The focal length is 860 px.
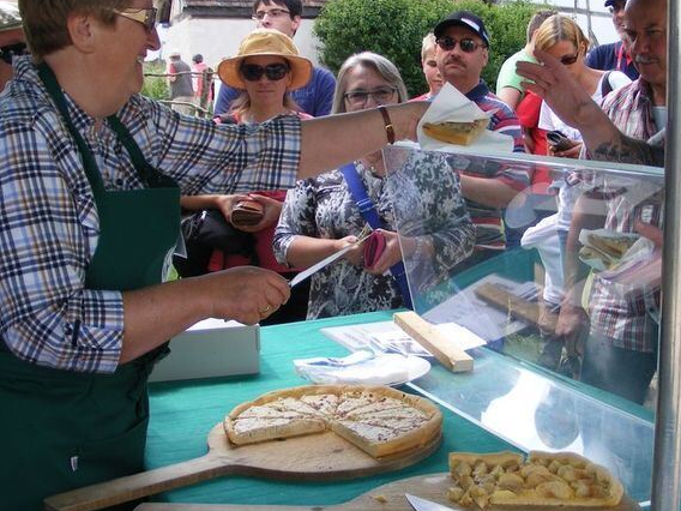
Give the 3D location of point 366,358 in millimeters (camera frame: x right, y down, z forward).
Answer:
(67, 265, 2225)

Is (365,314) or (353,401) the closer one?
(353,401)

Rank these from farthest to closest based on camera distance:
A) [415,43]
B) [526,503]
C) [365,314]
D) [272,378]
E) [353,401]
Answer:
[415,43] > [365,314] > [272,378] > [353,401] > [526,503]

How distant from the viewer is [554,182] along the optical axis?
163 cm

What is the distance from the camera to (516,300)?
187 cm

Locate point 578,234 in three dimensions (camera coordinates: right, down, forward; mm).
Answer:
(450, -40, 1604)

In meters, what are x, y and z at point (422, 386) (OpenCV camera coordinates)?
(0.20, 0.31, 2.05)

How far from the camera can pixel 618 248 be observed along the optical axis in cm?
150

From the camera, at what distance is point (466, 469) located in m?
1.47

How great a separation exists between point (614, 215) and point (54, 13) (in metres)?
1.04

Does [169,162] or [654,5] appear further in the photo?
[654,5]

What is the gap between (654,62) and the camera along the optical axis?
2.71m

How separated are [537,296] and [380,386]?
0.43 meters

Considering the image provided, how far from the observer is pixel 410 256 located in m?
2.39

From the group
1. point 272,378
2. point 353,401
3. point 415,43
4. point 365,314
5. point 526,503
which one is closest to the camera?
point 526,503

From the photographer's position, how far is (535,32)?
488cm

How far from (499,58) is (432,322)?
46.1 feet

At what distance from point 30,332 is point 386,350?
111 centimetres

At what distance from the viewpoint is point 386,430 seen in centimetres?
165

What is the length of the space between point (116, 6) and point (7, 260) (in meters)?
0.49

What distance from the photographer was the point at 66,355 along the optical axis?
55.4 inches

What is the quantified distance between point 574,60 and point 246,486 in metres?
3.73

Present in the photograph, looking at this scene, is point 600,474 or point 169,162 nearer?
point 600,474
